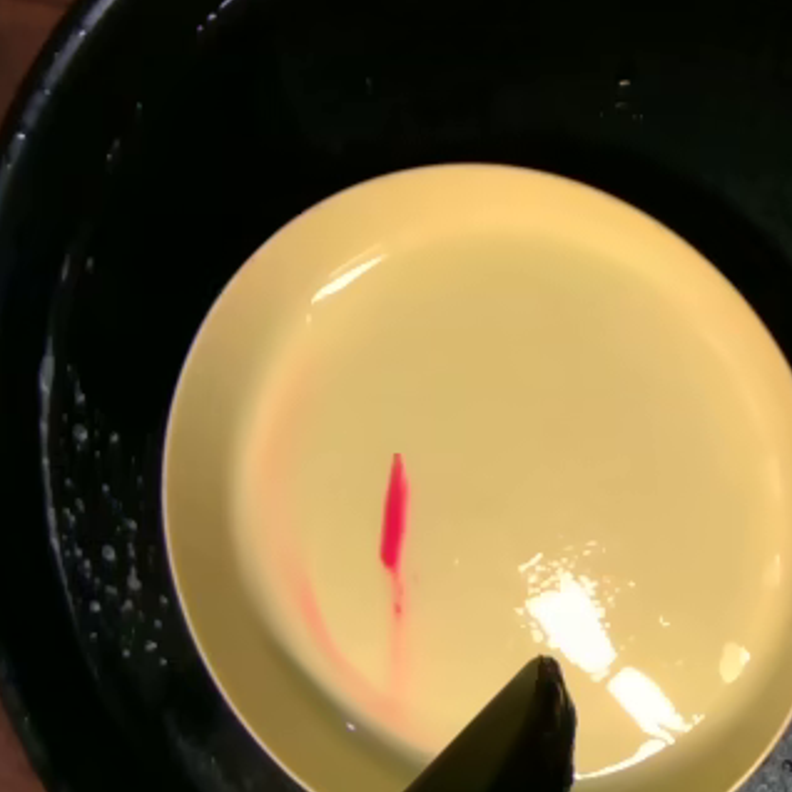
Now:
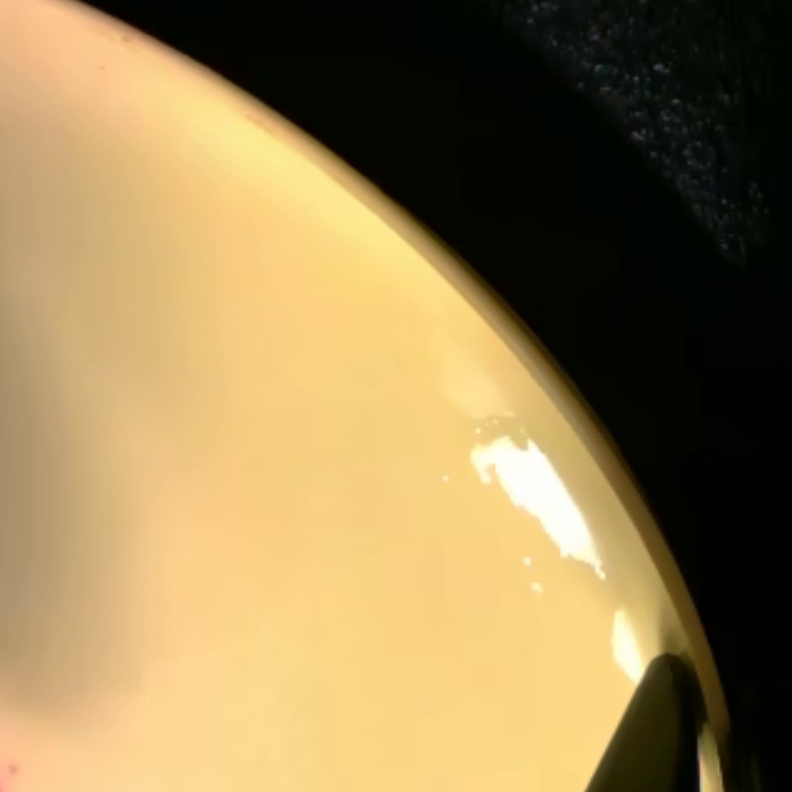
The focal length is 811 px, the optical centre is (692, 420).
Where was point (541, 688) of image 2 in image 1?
[700, 494]
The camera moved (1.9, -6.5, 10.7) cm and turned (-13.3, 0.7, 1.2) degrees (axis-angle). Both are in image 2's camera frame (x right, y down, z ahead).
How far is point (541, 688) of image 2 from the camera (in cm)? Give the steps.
Same point in image 1: (700, 494)
Lens distortion: small
Corrected for the turn = (700, 494) rotated by (13.3, -0.7, -1.2) degrees = (690, 305)
Shift in y = 305 - 688 = -383 px
Pixels from centre = 305 - 420 = -115 px
Depth = (focal length × move down - pixels from centre × move ahead) / shift = (811 × (-6.5) - (-115) × 10.7) / (-383) = (-5271.5 - (-1230.5)) / (-383) = -4041 / (-383) = 10.6 cm
